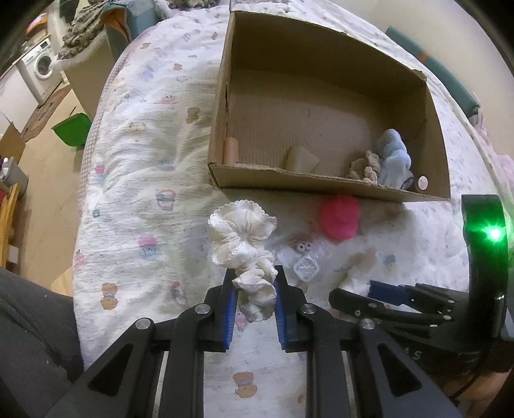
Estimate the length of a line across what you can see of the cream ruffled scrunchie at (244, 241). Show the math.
True span: about 3.6 cm
Opposite edges: (212, 261), (274, 260)
Span in pixels = sqrt((274 - 212)^2 + (261 - 260)^2) = 62 px
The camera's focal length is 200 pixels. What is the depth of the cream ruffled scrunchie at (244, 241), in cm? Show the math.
Distance = focal length * true span / span in pixels = 200 * 3.6 / 62 = 11.6 cm
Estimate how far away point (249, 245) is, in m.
0.105
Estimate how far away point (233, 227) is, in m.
0.106
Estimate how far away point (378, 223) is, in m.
0.216
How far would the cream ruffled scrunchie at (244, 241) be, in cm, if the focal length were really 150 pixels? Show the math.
Distance = focal length * true span / span in pixels = 150 * 3.6 / 62 = 8.7 cm
